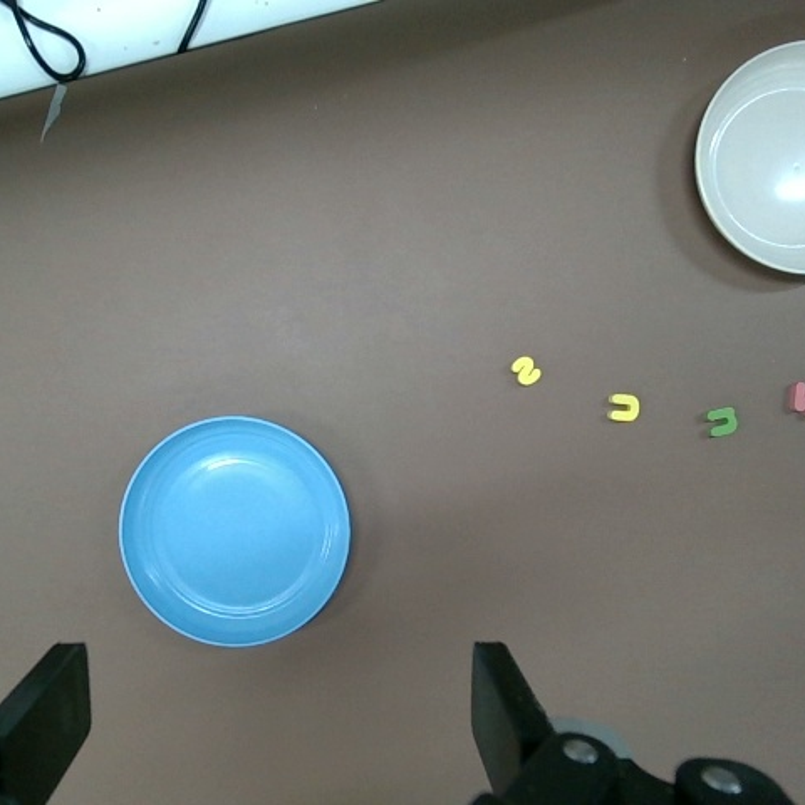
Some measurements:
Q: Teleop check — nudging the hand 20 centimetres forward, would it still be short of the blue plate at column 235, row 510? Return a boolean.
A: True
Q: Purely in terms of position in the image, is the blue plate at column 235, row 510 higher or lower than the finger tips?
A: Higher
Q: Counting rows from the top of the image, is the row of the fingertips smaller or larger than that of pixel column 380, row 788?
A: Smaller
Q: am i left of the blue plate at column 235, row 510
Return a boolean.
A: False
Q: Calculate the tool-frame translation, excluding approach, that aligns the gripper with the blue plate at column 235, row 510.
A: 6.8 centimetres left, then 6.2 centimetres down
